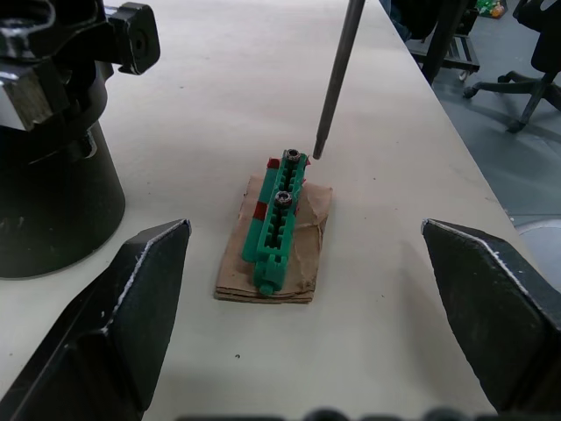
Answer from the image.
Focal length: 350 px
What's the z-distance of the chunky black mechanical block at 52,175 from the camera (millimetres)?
approximately 79 millimetres

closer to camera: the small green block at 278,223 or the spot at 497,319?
the spot at 497,319

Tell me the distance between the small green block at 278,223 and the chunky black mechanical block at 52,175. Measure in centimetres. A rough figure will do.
approximately 6 centimetres

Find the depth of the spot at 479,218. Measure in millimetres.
approximately 121 millimetres

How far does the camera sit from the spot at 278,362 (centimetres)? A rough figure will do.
approximately 8 centimetres

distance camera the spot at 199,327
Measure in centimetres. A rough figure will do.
approximately 9 centimetres

